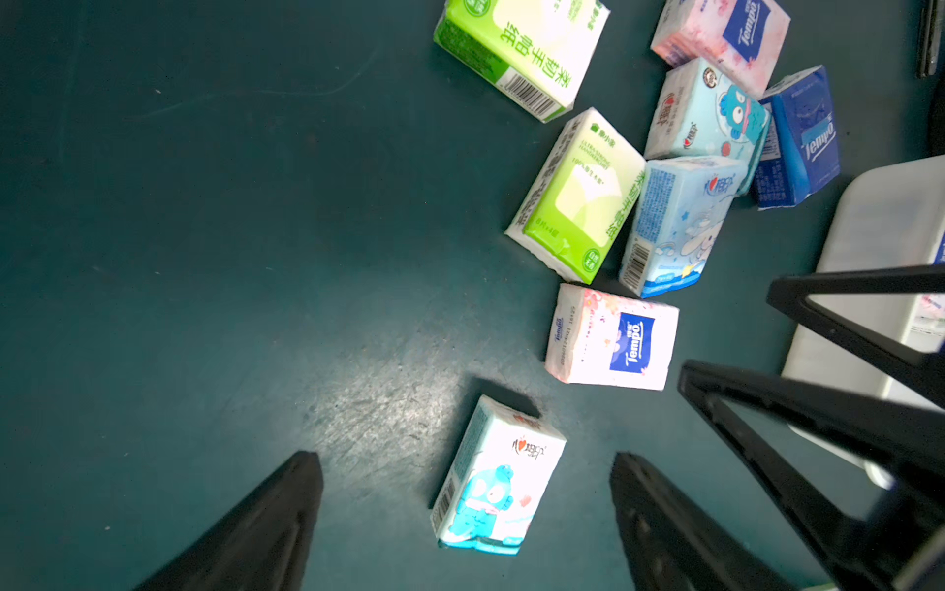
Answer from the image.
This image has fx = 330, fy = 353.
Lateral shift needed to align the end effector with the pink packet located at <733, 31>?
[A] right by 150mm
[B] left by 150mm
A
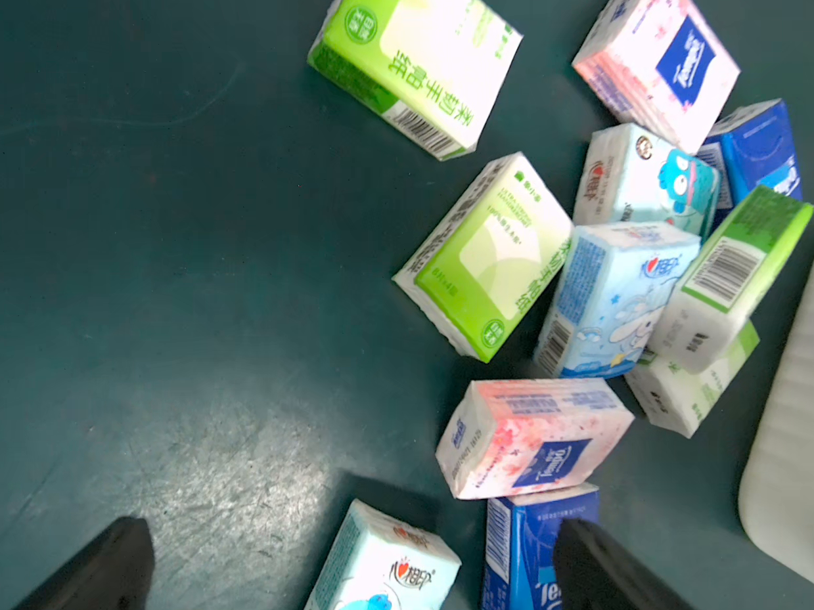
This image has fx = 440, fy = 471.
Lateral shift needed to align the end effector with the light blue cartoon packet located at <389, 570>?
right by 14mm
